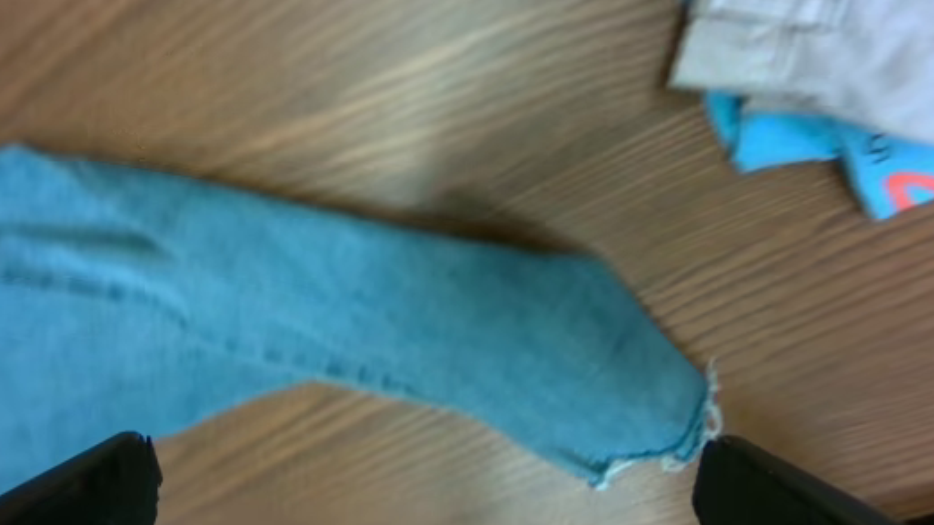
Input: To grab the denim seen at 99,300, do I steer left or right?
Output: The denim seen at 99,300? left.
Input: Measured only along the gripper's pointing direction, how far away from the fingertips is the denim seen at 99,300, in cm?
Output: 24.9 cm in the pointing direction.
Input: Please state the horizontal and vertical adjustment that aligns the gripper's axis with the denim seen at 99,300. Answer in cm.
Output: The gripper should go 21.0 cm to the left and 10.9 cm down.
